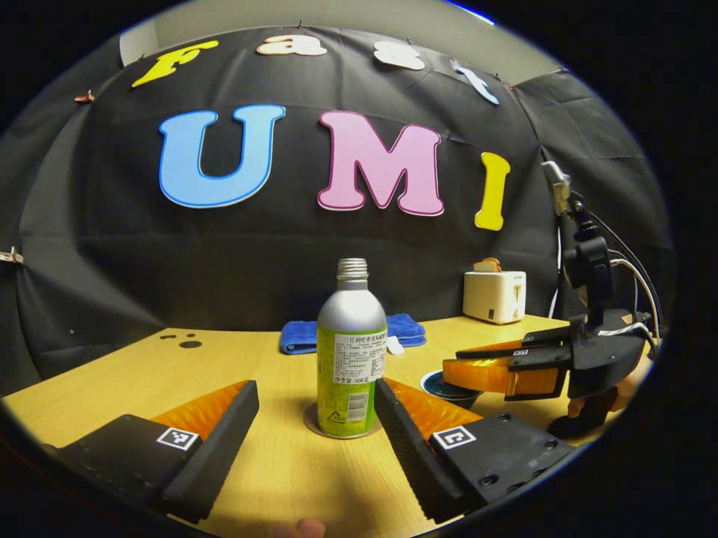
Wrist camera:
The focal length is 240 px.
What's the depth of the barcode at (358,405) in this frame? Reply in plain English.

About 18.5 cm.

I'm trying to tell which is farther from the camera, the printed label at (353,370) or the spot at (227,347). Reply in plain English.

The more distant is the spot at (227,347).

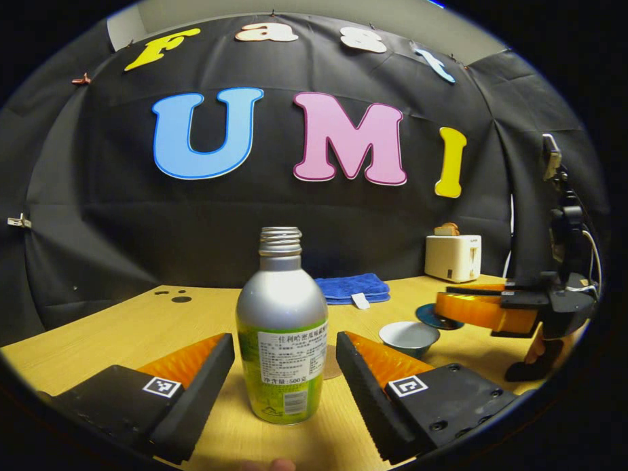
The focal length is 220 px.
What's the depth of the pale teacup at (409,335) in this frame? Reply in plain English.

About 22.8 cm.

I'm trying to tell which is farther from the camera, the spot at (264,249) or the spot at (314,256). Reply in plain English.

The more distant is the spot at (314,256).

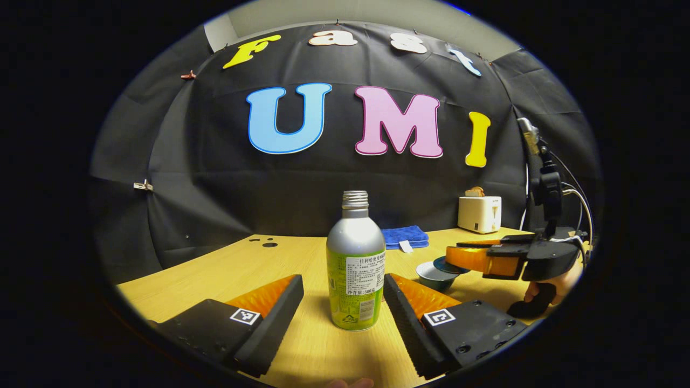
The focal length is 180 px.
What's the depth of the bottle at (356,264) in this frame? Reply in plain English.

About 15.0 cm.

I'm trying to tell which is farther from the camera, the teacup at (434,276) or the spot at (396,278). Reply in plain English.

The more distant is the teacup at (434,276).

